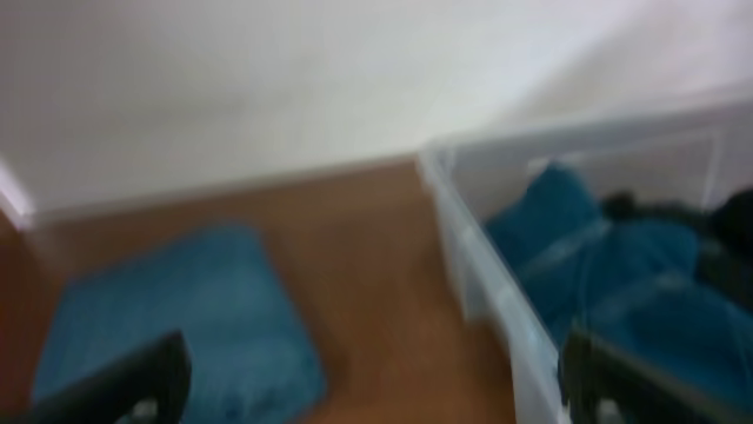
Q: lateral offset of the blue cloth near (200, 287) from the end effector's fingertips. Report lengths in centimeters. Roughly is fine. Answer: left by 16 centimeters
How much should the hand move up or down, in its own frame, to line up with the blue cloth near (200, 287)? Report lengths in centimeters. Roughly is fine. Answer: down by 13 centimeters
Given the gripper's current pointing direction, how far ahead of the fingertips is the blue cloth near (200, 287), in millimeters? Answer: 200 millimeters
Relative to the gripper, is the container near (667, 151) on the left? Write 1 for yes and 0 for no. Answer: 0
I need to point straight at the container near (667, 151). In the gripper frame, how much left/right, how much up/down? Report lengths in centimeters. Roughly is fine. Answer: right by 27 centimeters and down by 3 centimeters
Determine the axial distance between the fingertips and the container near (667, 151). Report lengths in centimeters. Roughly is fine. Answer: 27 centimeters
